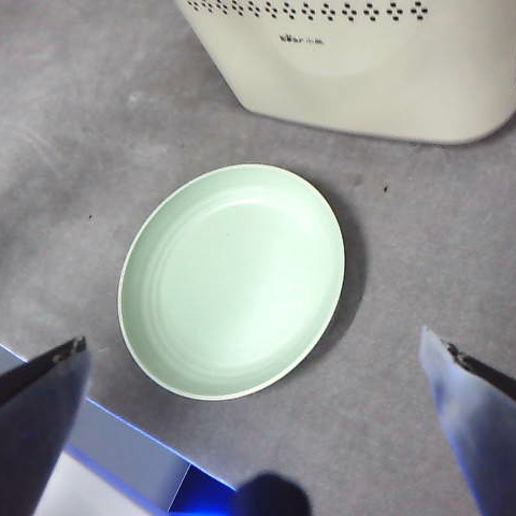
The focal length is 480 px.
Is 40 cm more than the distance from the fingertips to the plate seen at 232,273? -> yes
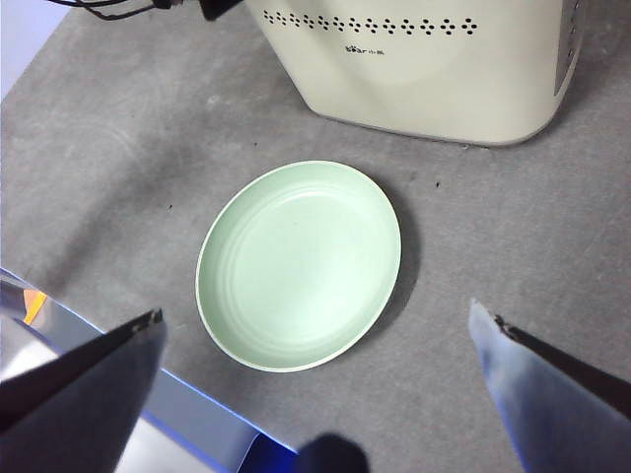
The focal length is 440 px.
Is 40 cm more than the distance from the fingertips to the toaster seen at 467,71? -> yes
